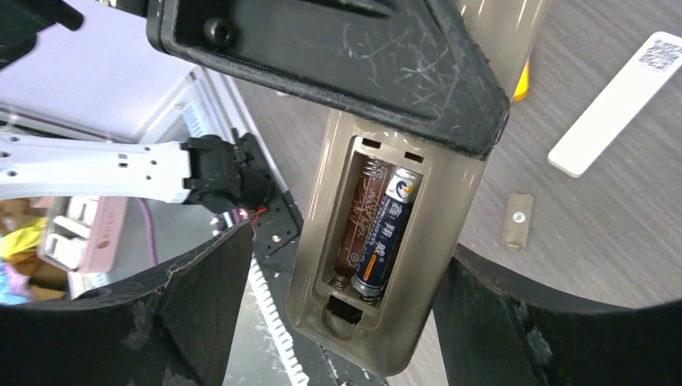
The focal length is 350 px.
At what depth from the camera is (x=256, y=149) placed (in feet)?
1.826

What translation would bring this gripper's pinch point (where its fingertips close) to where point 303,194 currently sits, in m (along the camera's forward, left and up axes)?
(0.362, 0.055, 0.017)

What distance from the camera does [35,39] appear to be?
0.169 m

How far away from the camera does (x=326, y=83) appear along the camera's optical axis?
8.8 cm

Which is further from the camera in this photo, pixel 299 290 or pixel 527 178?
pixel 527 178

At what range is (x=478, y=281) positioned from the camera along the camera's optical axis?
0.089 meters

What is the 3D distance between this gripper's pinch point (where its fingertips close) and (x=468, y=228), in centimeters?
28.8

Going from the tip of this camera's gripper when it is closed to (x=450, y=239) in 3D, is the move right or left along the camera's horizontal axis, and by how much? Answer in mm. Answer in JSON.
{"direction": "right", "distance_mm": 34}

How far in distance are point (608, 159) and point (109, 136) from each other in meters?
0.806

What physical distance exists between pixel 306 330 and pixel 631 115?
36.9cm

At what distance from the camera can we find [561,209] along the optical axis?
35.6cm

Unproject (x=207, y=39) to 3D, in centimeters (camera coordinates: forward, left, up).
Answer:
(8.8, 3.5, 4.0)

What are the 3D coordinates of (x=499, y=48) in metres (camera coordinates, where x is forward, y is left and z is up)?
(0.082, -0.037, 0.035)

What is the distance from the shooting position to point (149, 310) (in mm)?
71

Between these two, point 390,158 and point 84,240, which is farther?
point 84,240

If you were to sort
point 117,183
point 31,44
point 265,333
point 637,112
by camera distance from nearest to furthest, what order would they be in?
point 31,44
point 637,112
point 117,183
point 265,333

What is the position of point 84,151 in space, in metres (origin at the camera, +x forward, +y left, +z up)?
(0.348, 0.262, 0.043)

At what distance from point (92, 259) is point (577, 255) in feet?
2.602

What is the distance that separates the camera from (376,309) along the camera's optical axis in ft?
0.355

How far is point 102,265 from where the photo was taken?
0.688m

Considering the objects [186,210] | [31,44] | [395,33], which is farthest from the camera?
[186,210]

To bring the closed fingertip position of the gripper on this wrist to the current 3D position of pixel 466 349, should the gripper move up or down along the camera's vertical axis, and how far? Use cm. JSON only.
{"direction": "down", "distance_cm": 2.6}

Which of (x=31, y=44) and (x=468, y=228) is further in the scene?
(x=468, y=228)

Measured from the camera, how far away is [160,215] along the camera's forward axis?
2.154 ft

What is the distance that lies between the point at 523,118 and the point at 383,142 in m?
0.353

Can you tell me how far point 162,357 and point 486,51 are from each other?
102 millimetres

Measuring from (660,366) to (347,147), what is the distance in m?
0.078
